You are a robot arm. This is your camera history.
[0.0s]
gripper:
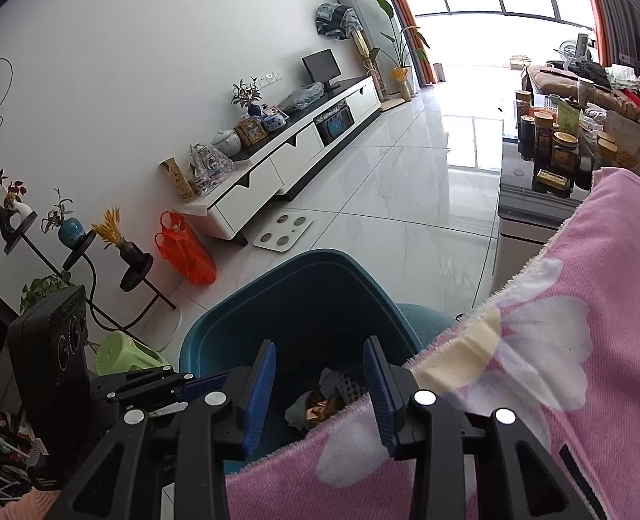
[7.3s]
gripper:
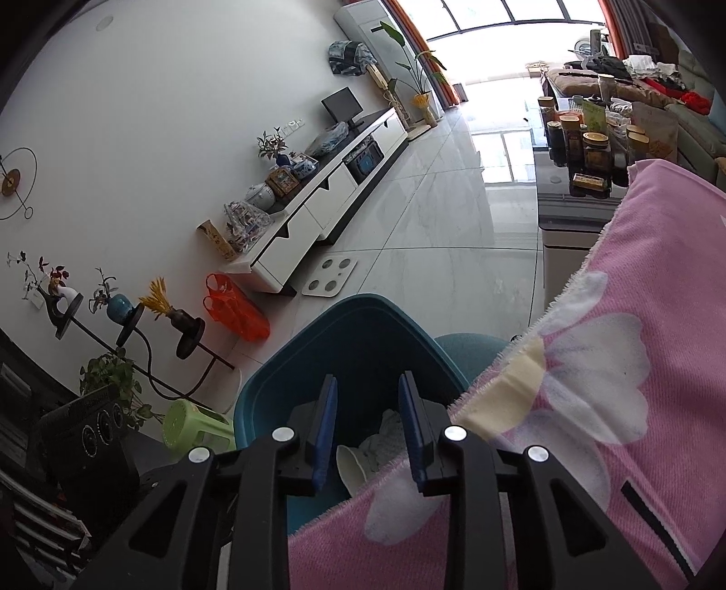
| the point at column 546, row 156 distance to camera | 2.3 feet |
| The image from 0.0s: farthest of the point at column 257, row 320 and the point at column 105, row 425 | the point at column 257, row 320 |
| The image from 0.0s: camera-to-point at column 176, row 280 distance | 5.0 feet |
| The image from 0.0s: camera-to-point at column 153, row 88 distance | 3.9 feet |
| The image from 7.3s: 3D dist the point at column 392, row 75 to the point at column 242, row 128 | 5.9 feet |
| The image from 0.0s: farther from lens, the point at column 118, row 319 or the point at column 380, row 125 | the point at column 380, row 125 |
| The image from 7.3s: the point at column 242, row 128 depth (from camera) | 4.6 feet |
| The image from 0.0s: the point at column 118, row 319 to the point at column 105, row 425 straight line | 5.2 feet |
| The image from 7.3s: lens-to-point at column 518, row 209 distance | 3.7 feet |
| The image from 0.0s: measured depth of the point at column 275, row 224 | 5.2 feet |
